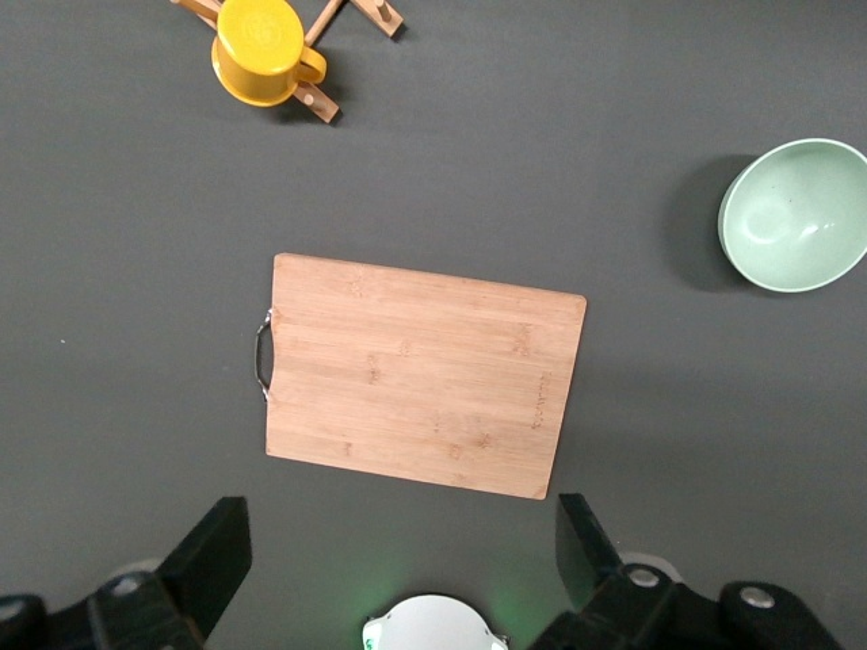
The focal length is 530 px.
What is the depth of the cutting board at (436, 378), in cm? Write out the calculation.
Actual size ≈ 32.4 cm
Opposite edges: (274, 353), (566, 399)
Size in the image = √((566 − 274)² + (399 − 353)²) = 296 px
Depth = focal length × actual size / size in the image = 530 × 32.4 / 296 = 58.0 cm
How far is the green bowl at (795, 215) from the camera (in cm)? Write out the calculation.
Actual size ≈ 13.4 cm
Opposite edges: (791, 142), (791, 293)
Size in the image = 293 − 142 = 151 px
Depth = focal length × actual size / size in the image = 530 × 13.4 / 151 = 47.0 cm
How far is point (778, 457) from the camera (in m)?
0.579
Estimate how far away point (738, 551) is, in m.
0.611
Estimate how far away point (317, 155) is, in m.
0.539
